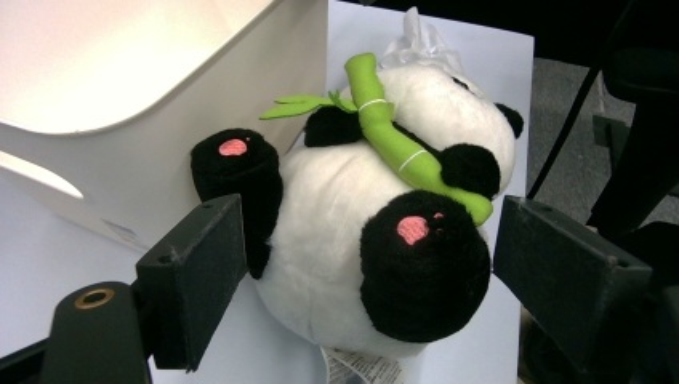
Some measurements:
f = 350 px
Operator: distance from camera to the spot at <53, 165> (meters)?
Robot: 0.167 m.
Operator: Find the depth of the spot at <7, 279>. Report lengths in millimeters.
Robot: That's 255 mm.
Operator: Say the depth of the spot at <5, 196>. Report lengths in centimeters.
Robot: Its depth is about 29.9 cm.
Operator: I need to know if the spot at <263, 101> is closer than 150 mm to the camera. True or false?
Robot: False
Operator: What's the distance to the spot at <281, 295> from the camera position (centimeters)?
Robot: The spot at <281, 295> sits about 18.4 cm away.
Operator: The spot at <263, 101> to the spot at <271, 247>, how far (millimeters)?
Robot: roughly 115 mm
